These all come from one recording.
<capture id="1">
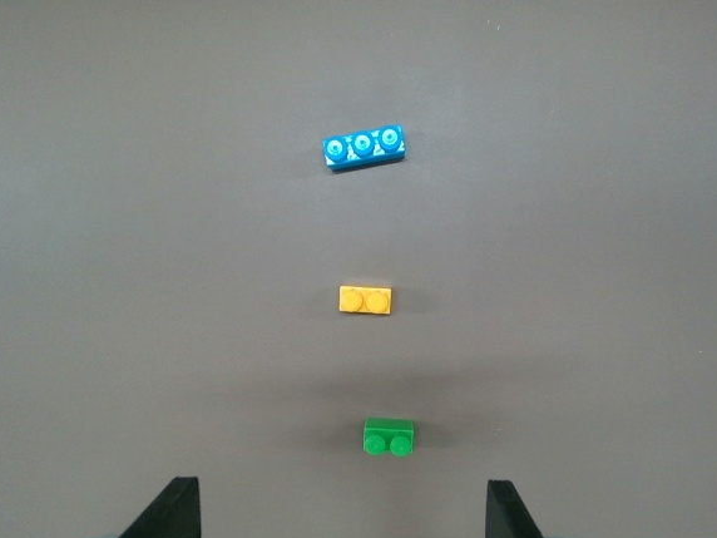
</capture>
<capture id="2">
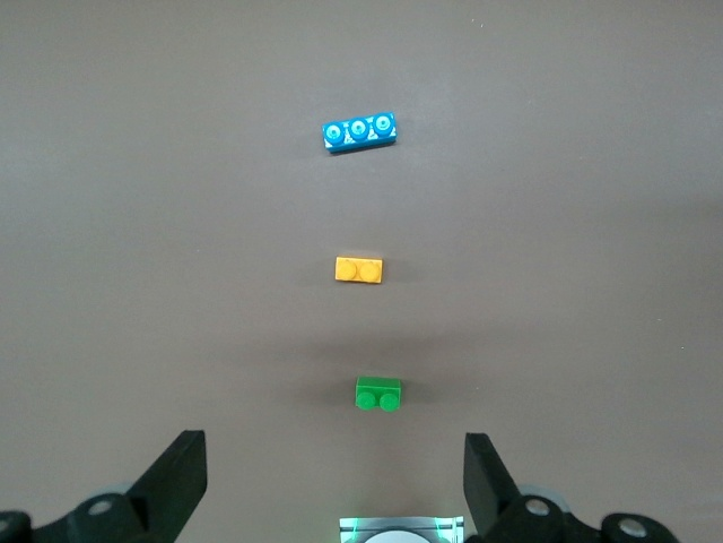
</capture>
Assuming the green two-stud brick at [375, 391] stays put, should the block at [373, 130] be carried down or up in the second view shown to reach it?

Down

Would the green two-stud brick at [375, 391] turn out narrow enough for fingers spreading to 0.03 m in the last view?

No

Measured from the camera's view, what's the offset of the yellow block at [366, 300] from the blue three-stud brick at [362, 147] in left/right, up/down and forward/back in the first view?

Right 0.004 m, down 0.178 m, forward 0.028 m

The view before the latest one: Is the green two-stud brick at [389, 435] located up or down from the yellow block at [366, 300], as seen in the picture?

Down

